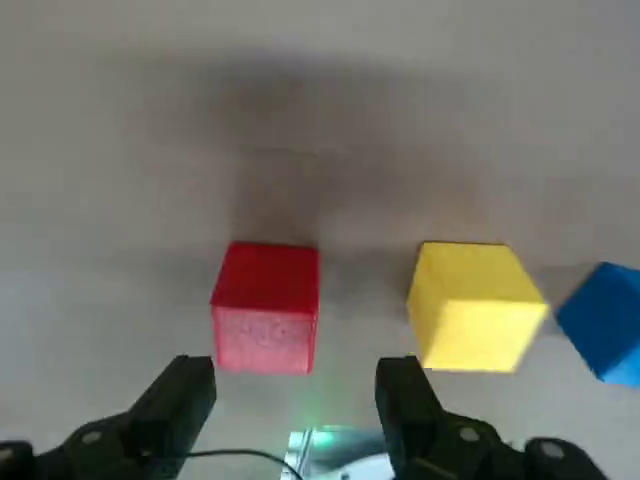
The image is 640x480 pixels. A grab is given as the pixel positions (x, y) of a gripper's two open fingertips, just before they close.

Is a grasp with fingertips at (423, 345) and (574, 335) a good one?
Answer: No

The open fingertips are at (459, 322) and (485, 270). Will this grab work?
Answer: No

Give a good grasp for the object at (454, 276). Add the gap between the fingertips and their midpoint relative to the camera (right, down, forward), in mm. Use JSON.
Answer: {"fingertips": [[382, 312], [548, 276]], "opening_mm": 89, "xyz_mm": [75, 27, 208]}

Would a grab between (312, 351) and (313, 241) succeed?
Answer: Yes

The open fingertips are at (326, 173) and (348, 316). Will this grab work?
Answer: No

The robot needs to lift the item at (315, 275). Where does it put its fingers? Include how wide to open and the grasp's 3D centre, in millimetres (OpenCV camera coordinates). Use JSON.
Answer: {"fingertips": [[202, 295], [336, 305]], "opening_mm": 70, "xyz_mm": [-28, 30, 203]}

